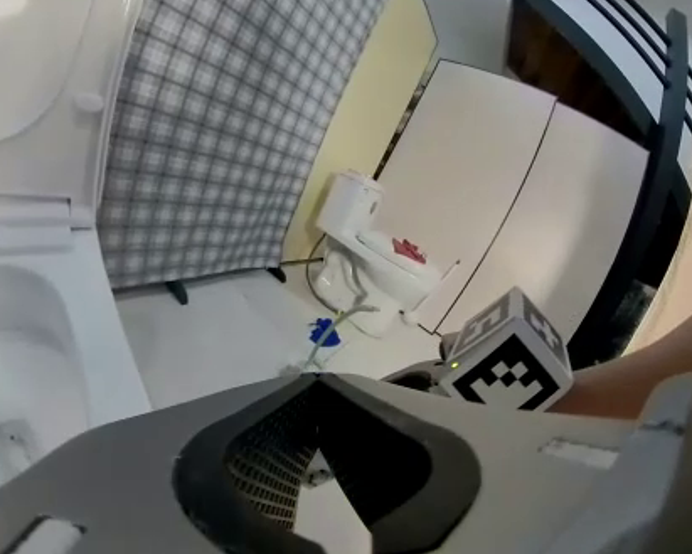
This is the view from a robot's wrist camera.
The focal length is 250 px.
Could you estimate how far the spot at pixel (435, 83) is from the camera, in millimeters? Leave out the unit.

1480

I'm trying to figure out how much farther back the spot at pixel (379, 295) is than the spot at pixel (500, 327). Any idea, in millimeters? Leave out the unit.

1107

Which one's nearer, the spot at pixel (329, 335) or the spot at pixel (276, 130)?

spot at pixel (276, 130)

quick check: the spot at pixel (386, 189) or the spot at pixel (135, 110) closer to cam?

spot at pixel (135, 110)

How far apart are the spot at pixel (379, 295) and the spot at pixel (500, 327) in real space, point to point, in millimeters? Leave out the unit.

1111

